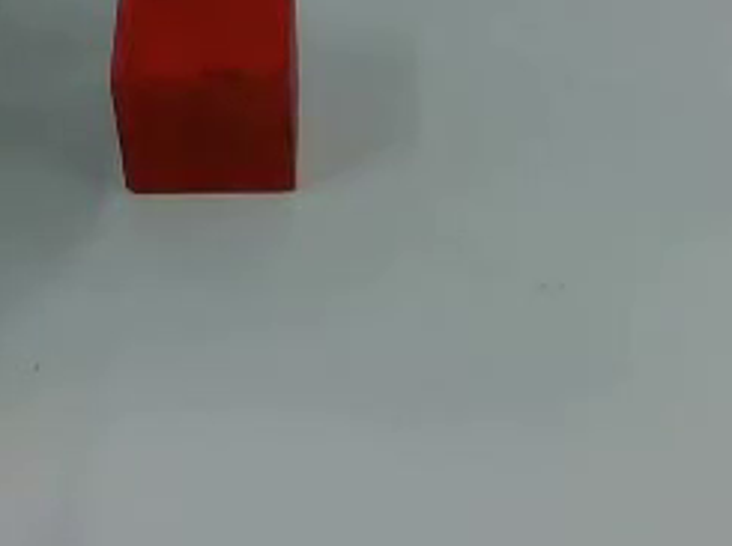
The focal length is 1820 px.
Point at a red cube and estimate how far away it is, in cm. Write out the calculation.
Pixel: (207, 19)
Edges: (112, 73), (294, 73)
Apparent size = 294 - 112 = 182 px
Physical size ≈ 4.9 cm
Depth = focal length × physical size / apparent size = 1820 × 4.9 / 182 = 49.0 cm
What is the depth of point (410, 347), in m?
0.482
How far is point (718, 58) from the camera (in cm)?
54.7
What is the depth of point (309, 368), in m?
0.478
